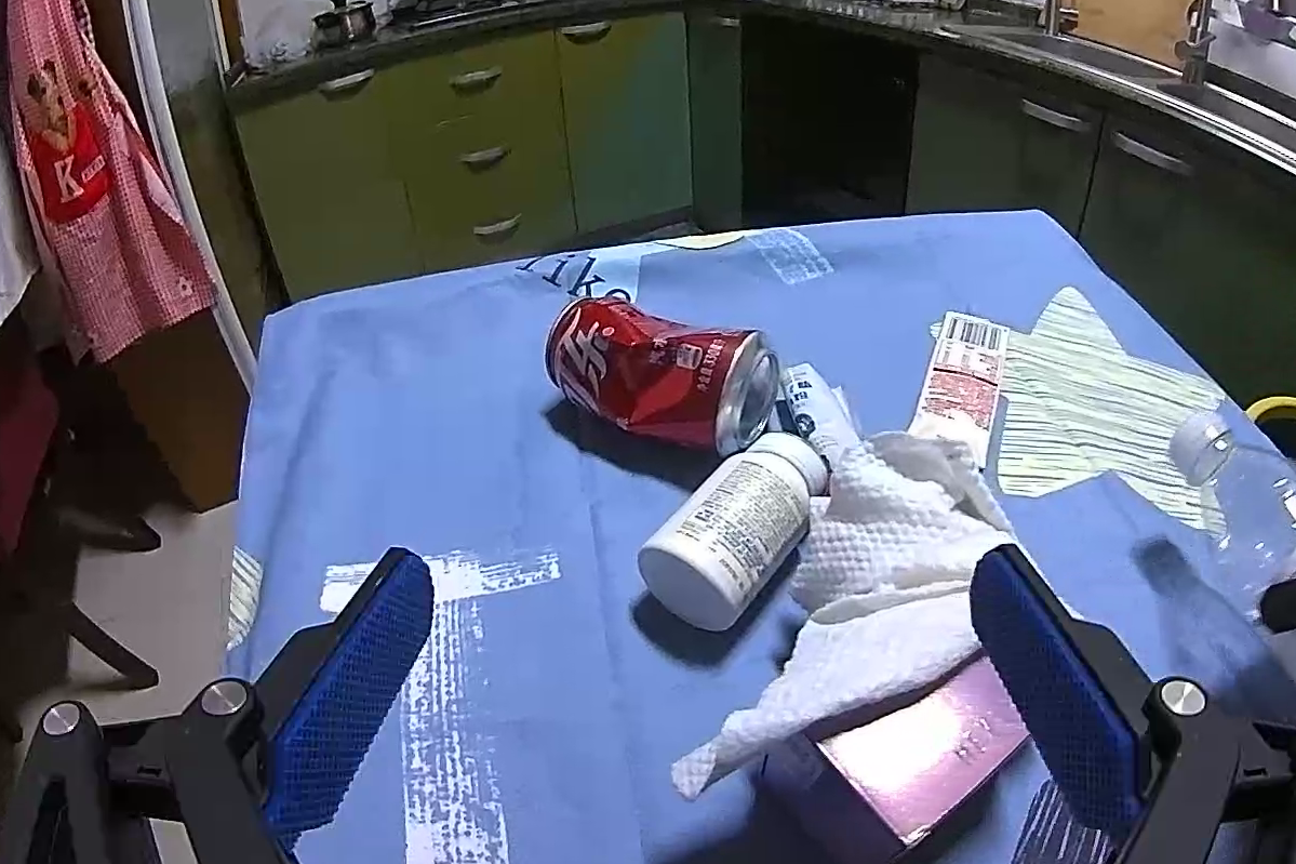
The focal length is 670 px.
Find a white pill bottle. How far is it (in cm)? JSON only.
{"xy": [737, 527], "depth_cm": 25.1}
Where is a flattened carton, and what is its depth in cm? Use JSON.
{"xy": [964, 375], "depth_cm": 30.5}
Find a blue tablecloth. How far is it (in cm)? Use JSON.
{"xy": [440, 440], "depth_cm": 35.6}
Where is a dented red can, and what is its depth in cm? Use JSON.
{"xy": [662, 385], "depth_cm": 31.6}
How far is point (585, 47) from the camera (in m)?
1.641
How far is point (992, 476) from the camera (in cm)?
31.9
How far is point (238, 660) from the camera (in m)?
0.248
